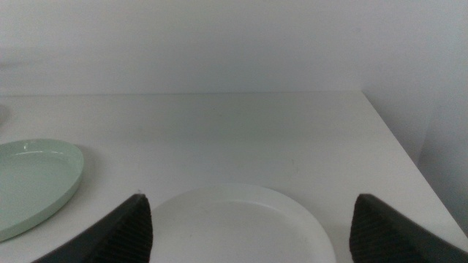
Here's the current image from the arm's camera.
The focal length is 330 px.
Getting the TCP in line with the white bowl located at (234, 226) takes one centimetre to the left and thirteen centimetres down.
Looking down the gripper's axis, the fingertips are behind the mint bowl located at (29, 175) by twenty-seven centimetres.
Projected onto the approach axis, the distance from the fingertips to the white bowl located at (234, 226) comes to seventeen centimetres.
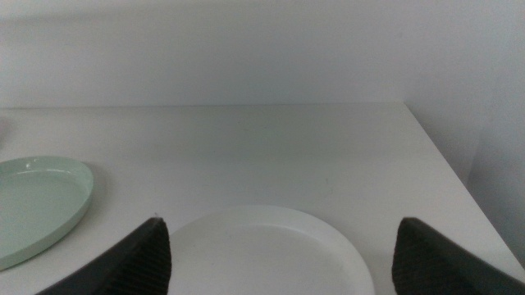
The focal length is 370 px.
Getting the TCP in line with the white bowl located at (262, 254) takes one centimetre to the left and thirteen centimetres down.
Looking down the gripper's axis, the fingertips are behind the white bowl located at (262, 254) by seventeen centimetres.
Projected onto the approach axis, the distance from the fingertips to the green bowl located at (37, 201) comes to twenty-six centimetres.
